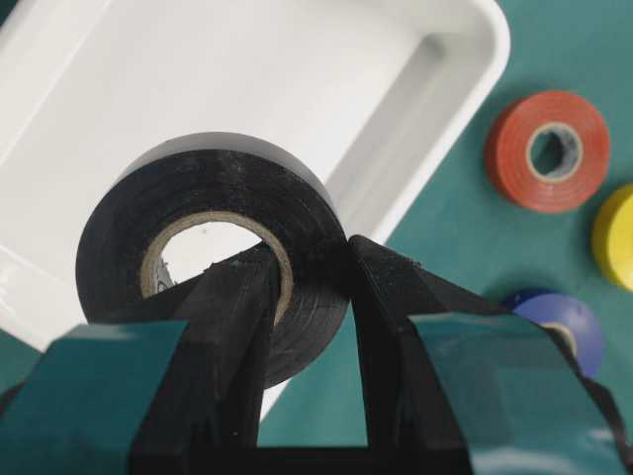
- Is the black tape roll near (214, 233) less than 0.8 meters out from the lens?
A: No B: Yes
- B
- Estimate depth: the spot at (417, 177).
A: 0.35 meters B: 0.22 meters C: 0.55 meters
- A
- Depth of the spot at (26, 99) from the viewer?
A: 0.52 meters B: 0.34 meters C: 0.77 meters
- B
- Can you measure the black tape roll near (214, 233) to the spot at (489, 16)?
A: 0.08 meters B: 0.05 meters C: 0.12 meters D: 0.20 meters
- D
